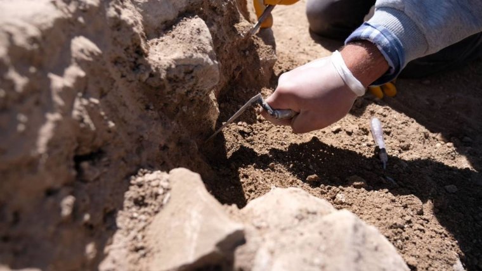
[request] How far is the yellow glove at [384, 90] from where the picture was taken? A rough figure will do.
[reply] About 103 cm
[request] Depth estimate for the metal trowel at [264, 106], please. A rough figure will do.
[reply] About 79 cm
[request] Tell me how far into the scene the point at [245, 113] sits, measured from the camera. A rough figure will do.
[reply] About 88 cm
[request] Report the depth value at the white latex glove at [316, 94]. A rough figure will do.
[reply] About 77 cm
